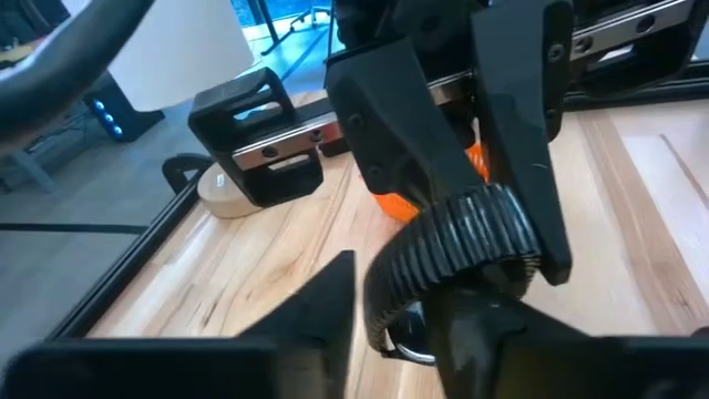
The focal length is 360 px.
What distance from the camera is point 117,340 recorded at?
0.115 ft

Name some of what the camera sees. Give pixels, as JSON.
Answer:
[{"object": "black ribbed ring", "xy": [460, 232]}]

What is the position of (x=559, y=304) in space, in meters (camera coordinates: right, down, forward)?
(0.168, 0.084, 0.295)

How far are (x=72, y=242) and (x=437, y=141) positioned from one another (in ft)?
9.27

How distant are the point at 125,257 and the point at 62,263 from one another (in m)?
2.19

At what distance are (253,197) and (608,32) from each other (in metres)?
0.15

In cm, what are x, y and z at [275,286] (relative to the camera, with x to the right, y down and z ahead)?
(-8.8, 9.0, 38.7)

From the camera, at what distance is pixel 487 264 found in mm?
76

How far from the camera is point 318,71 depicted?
10.624 ft

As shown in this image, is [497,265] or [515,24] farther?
[515,24]

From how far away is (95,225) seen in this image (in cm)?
232.3

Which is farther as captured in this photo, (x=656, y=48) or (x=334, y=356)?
(x=656, y=48)

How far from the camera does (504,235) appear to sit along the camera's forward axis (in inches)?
2.97

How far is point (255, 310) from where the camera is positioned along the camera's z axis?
368mm

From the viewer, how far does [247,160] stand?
14.1 cm

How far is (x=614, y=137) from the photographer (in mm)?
436

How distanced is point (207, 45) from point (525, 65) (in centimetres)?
37.5

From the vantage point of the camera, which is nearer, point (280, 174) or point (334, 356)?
point (334, 356)
